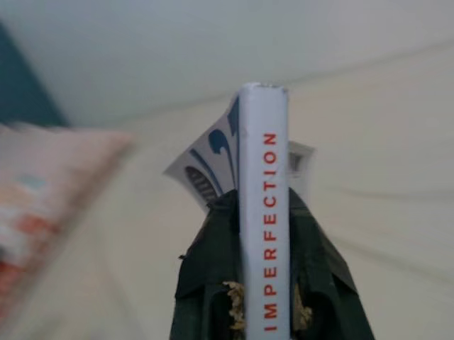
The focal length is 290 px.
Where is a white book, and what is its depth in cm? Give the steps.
Pixel: (264, 134)
Opposite edges: (240, 212), (288, 211)
Span in pixels = √((288 − 240)² + (212 − 211)²) = 48 px
True span ≈ 1.2 cm
Depth = focal length × true span / span in pixels = 290 × 1.2 / 48 = 7.2 cm
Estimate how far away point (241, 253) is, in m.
0.073
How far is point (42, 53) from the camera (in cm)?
91.8
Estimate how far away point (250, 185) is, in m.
0.073
